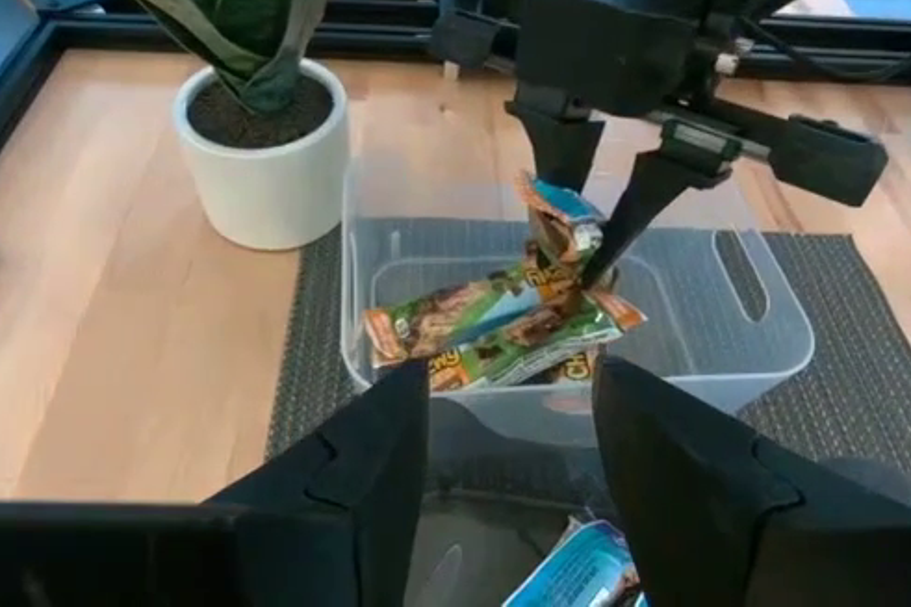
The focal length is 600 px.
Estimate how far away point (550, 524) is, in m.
0.271
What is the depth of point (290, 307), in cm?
33.7
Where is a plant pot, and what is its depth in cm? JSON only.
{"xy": [269, 190], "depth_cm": 32.2}
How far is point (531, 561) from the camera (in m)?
0.262
